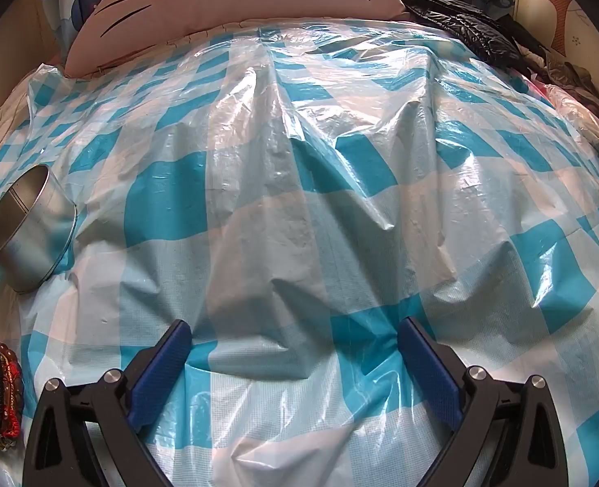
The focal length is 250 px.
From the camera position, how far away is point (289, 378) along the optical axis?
8.3 cm

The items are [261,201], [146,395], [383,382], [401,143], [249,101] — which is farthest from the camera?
[249,101]

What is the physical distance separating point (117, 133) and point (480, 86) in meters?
0.506

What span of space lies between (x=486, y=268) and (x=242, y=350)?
0.362 feet

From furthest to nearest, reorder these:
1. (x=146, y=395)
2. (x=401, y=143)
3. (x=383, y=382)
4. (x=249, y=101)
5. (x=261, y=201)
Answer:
(x=249, y=101) → (x=401, y=143) → (x=261, y=201) → (x=383, y=382) → (x=146, y=395)

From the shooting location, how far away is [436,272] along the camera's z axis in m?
0.102

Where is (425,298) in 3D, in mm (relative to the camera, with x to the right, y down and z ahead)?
(57, 24, 101)

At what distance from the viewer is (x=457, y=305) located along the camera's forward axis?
0.308 feet

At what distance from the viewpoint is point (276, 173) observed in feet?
0.353

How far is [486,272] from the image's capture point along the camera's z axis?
91 millimetres

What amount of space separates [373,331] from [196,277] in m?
0.081

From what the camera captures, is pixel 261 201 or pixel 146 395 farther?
pixel 261 201

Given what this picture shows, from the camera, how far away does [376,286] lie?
0.338ft

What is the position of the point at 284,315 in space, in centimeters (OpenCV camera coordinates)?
(-0.5, 2.6, 8.7)

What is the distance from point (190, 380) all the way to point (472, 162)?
186 millimetres

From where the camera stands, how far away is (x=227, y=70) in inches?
10.29

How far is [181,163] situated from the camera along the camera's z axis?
0.454ft

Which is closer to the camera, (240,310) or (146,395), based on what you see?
(146,395)

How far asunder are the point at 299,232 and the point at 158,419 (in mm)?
90

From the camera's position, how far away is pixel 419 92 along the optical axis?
154mm

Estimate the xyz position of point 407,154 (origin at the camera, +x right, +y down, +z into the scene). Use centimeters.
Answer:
(5.9, -4.9, 12.3)

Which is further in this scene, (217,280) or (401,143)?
(401,143)

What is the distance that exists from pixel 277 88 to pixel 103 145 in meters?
0.188
